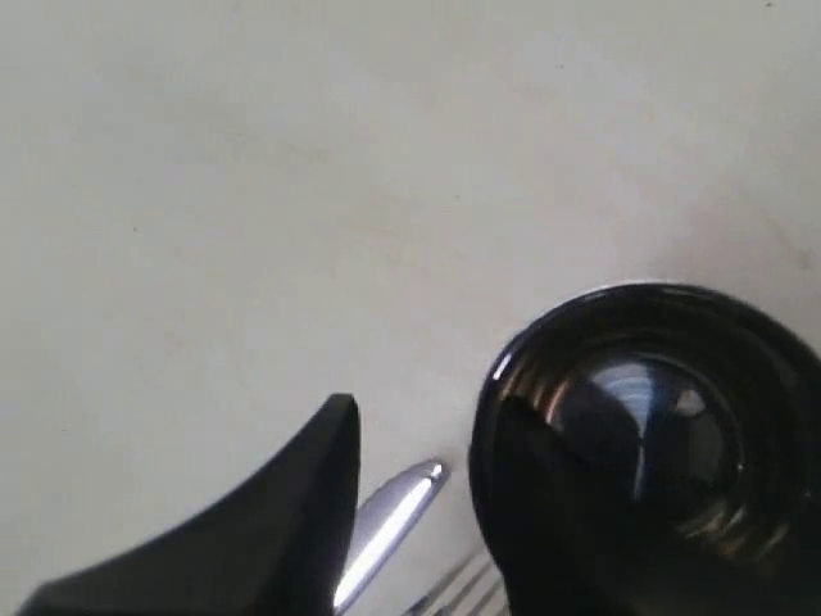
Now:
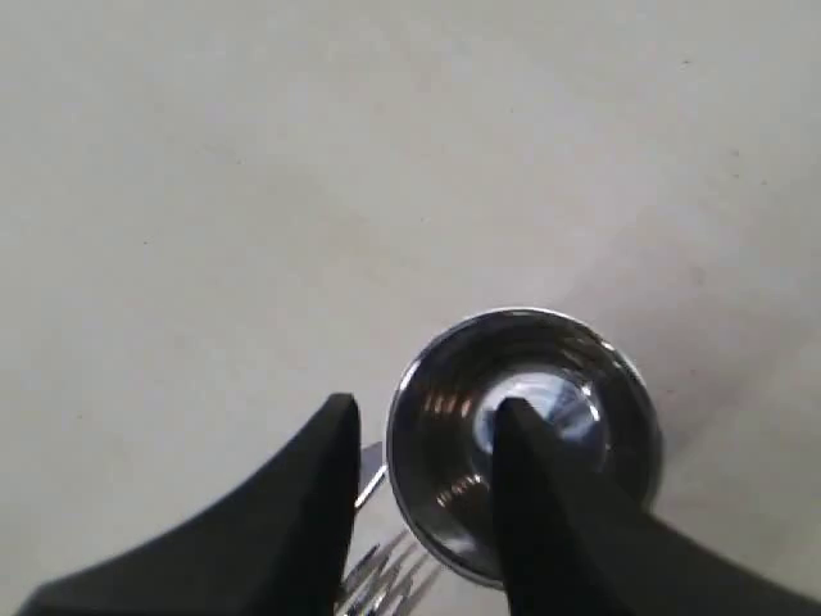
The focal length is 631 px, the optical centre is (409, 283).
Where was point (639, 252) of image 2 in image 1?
[739, 233]
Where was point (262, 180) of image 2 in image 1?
[273, 151]
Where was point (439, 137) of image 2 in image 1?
[486, 98]
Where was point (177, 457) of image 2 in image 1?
[178, 478]
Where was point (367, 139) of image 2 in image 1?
[398, 101]
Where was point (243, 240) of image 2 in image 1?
[251, 223]
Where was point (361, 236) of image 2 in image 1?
[392, 217]
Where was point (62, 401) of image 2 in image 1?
[43, 411]
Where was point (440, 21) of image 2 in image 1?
out of view
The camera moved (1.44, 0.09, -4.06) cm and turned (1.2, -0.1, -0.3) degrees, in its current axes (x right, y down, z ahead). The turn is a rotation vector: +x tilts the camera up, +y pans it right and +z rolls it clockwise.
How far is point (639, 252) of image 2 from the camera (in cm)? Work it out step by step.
Same point in image 1: (739, 233)
Lens distortion: small
Corrected for the turn = (739, 233) rotated by (-1.2, 0.1, 0.3) degrees = (740, 248)
Shift in x = 740 - 639 = 101 px
Pixels from centre = 740 - 409 = 331 px
Depth = (focal length * move right - pixels from centre * move ahead) / shift = (631 * 1.44 - 331 * (-4.06)) / 101 = (908.64 - (-1343.86)) / 101 = 2252.5 / 101 = 22.3 cm
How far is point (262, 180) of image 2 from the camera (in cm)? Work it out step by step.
Same point in image 1: (273, 151)
Lens distortion: small
Corrected for the turn = (273, 151) rotated by (-1.2, 0.1, 0.3) degrees = (275, 164)
Shift in y = 164 - 180 = -16 px
Pixels from centre = 164 - 283 = -119 px
Depth = (focal length * move down - pixels from centre * move ahead) / shift = (631 * 0.09 - (-119) * (-4.06)) / (-16) = (56.79 - 483.14) / (-16) = -426.35 / (-16) = 26.6 cm
